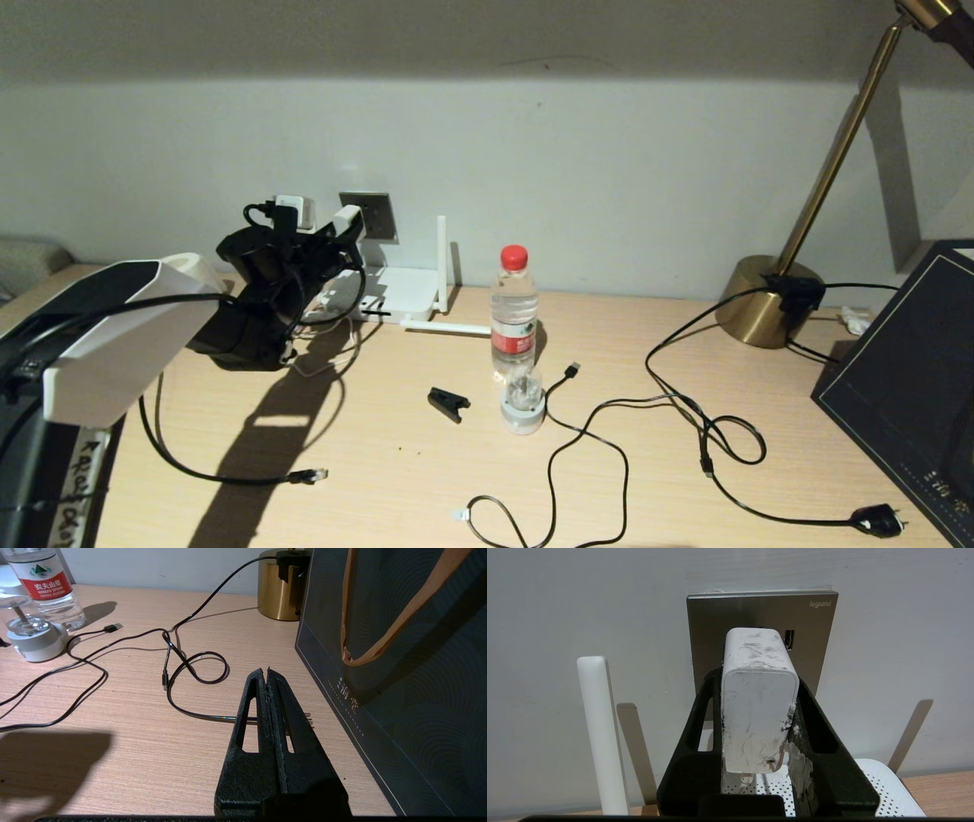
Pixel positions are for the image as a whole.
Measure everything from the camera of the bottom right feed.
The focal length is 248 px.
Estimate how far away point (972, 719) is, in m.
0.237
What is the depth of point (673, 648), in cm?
16.2
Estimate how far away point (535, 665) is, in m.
0.158
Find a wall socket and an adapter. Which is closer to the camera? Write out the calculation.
Wall socket: at (734, 613), depth ≈ 14.6 cm
Adapter: at (757, 700), depth ≈ 10.2 cm
Compare the depths: 10.2 < 14.6
Closer to the camera: adapter
